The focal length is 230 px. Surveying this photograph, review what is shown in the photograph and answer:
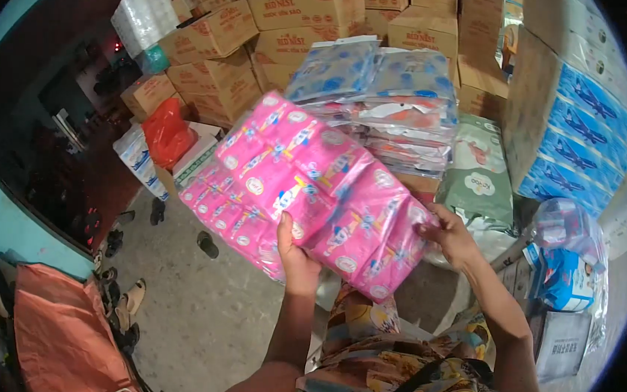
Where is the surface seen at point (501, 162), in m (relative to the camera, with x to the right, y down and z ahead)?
(0.633, -0.108, 0.567)

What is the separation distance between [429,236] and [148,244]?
1.864 m

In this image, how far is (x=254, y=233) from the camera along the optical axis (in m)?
0.498

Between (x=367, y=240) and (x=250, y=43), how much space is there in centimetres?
122.7

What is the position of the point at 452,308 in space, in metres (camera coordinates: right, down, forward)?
(0.672, 0.533, 0.842)

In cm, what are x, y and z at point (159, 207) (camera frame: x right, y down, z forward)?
(-123.8, 10.1, 153.8)

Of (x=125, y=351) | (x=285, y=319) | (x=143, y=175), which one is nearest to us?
(x=285, y=319)

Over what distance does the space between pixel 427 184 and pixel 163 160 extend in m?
1.296

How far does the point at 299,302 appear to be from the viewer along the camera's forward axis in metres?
0.347

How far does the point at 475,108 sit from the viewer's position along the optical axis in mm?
687

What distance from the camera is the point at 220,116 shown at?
50.18 inches

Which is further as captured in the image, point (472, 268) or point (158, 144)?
point (158, 144)

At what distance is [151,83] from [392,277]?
1705 millimetres

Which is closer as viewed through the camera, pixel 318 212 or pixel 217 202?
pixel 318 212

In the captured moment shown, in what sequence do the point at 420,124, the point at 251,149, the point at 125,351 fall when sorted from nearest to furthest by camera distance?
1. the point at 251,149
2. the point at 420,124
3. the point at 125,351

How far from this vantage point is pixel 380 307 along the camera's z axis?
501 millimetres

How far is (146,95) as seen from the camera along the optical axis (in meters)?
1.118

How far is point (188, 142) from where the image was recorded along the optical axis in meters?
1.112

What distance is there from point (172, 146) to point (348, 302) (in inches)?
45.17

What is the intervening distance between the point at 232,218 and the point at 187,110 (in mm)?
1377

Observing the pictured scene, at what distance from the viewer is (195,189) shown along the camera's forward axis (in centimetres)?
61.9

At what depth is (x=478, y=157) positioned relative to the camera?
23.59 inches

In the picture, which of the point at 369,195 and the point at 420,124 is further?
the point at 420,124
